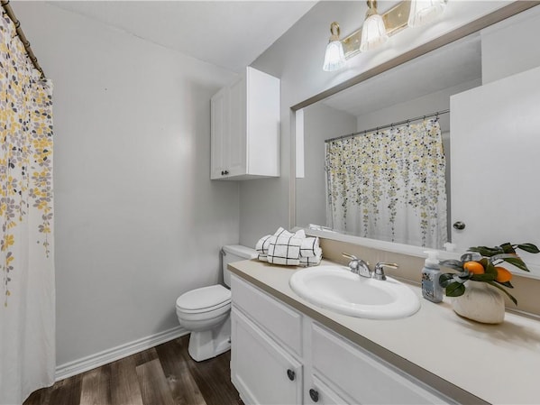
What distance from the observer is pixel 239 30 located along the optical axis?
5.76ft

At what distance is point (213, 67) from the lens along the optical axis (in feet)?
7.09

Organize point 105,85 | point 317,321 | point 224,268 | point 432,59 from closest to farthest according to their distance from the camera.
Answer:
point 317,321, point 432,59, point 105,85, point 224,268

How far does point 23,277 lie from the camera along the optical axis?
122cm

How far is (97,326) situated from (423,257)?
209 cm

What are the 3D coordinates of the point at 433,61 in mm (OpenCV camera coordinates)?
(708, -610, 1017)

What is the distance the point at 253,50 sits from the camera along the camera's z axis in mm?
1986

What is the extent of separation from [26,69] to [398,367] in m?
2.06

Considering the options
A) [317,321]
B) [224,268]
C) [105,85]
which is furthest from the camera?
[224,268]

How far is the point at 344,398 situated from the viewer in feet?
2.39

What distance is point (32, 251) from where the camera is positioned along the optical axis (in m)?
1.32

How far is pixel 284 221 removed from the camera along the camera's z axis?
1745 millimetres

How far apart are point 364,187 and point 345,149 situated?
0.81 feet

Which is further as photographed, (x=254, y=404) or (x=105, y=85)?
(x=105, y=85)

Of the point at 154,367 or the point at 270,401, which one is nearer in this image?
the point at 270,401

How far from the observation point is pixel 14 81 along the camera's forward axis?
3.42 ft

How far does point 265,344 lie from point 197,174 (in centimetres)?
149

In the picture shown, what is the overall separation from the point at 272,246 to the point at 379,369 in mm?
788

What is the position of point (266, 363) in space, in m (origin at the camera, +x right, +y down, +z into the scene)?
(-0.02, 0.73, 1.06)

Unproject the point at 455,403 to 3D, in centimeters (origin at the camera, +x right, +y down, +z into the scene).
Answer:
(40, 44, 51)

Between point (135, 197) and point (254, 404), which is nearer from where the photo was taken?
point (254, 404)

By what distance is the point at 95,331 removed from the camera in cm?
162

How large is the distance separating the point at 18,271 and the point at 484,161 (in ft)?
6.86
